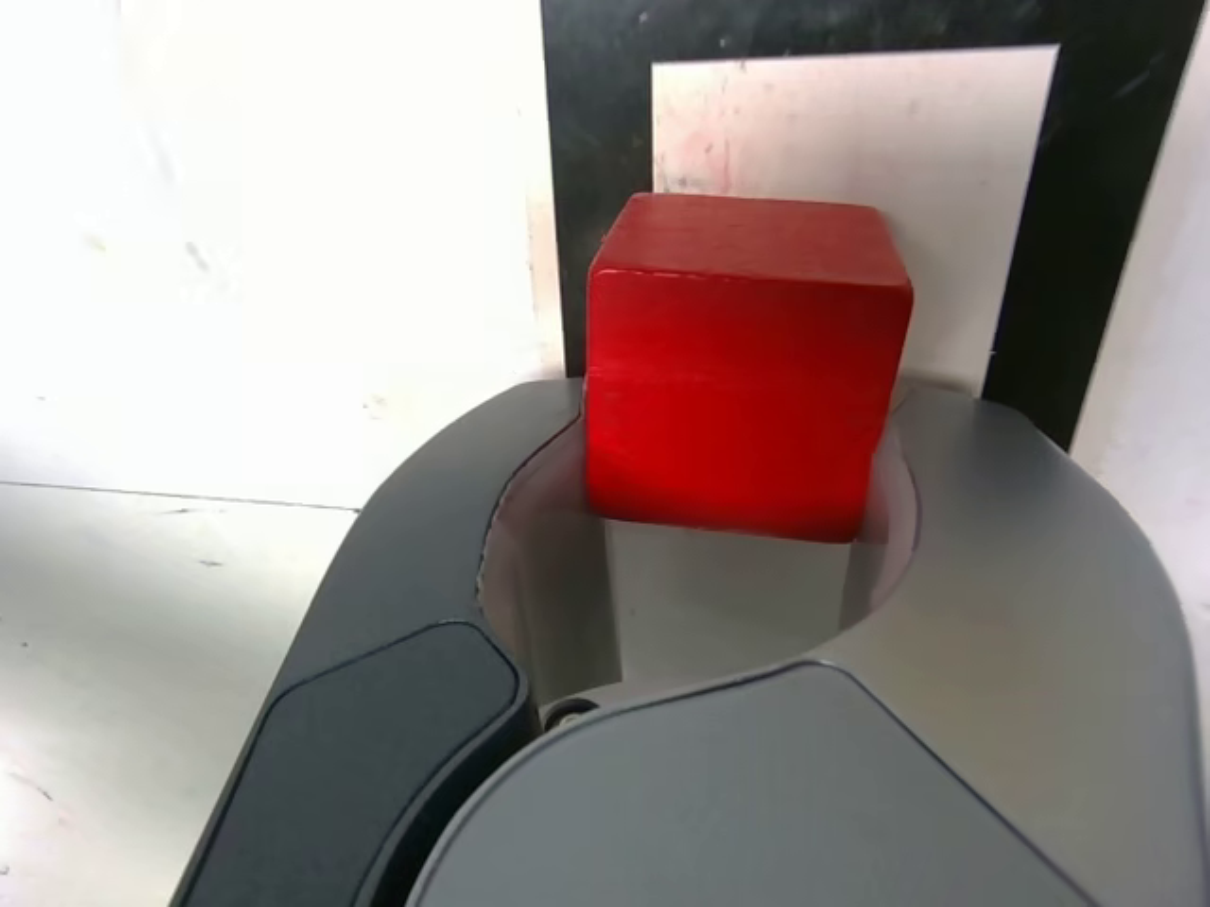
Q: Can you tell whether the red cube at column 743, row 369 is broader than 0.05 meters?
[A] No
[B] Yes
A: A
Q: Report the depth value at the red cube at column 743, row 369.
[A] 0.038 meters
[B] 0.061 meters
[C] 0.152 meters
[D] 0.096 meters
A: D
